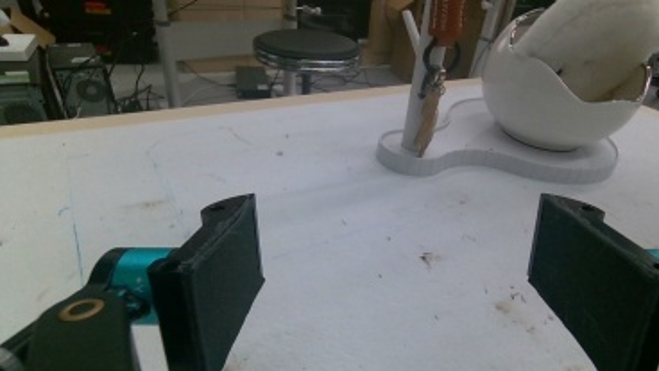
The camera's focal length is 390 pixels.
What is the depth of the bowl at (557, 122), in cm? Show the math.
True size: about 12.5 cm
Edges: (490, 55), (623, 124)
Size in pixels = sqrt((623 - 490)^2 + (124 - 55)^2) = 150 px
Distance from the camera = focal length * true size / size in pixels = 390 * 12.5 / 150 = 32.5 cm
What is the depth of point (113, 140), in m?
0.309
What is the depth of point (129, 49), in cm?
222.9
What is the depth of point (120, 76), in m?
2.089
